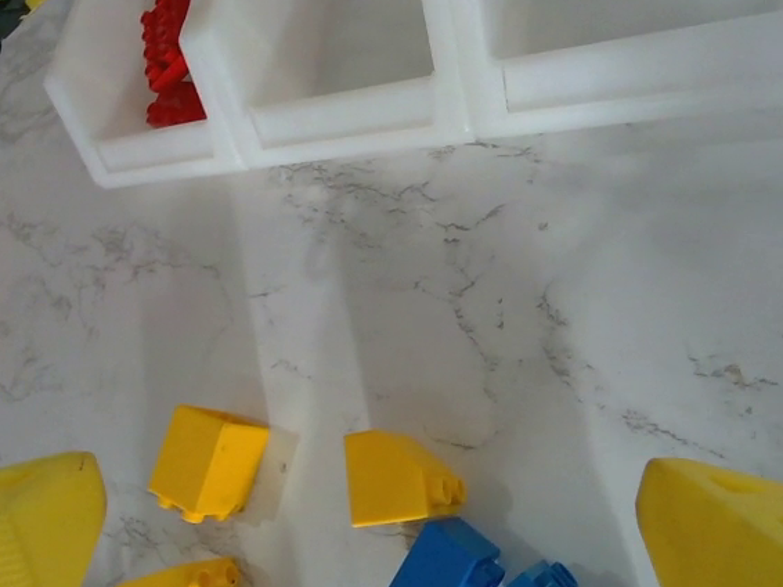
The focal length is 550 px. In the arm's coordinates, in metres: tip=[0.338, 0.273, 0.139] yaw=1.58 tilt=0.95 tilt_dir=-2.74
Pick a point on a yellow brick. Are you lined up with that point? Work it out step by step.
Yellow brick: at (399, 479)
Spot straight below the gripper: (536, 500)
Offset right in the image ≈ -0.039 m
Offset up in the image ≈ 0.006 m
Image right, in the arm's axes = (cos(yaw), sin(yaw)) = (cos(1.58), sin(1.58)) = (-0.009, 1.000)
Image up, in the arm's axes = (-sin(yaw), cos(yaw)) = (-1.000, -0.009)
Move = offset right · image right + offset up · image up = -0.039 · (-0.009, 1.000) + 0.006 · (-1.000, -0.009) = (-0.006, -0.039) m
New position = tip + move = (0.338, 0.273) + (-0.006, -0.039) = (0.332, 0.234) m
Length of the move = √((-0.006)² + (-0.039)²) = 0.039 m
Lined up (within 0.02 m)? 0.039 ≥ 0.02, so no
